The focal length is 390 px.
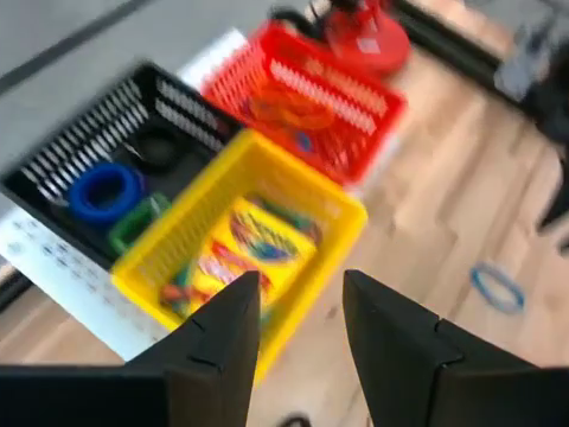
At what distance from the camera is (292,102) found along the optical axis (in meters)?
0.373

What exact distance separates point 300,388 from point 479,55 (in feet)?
2.020

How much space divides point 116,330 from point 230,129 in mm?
178

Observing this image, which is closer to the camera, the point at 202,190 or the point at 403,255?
the point at 202,190

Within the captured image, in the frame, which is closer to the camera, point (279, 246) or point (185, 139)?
point (279, 246)

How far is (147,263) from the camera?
0.257 metres

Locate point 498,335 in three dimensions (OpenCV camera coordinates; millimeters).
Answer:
(262, 149, 477)

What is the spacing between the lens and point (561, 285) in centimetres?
52.4

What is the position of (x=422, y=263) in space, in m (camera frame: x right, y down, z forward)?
(0.177, 0.065, 0.500)

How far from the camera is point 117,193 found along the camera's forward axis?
1.024 feet

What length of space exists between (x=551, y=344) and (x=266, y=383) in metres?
0.361

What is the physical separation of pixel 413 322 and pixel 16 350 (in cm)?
43.9

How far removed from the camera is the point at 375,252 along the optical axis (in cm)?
49.5

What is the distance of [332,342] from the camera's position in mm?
437

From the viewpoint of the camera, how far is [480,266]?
0.514m

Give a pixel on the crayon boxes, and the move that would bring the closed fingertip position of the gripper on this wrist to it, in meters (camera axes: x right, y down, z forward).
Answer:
(242,252), offset (-0.037, 0.008, 0.170)

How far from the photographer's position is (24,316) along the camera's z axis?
1.276 feet

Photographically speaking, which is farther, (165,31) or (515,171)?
(165,31)
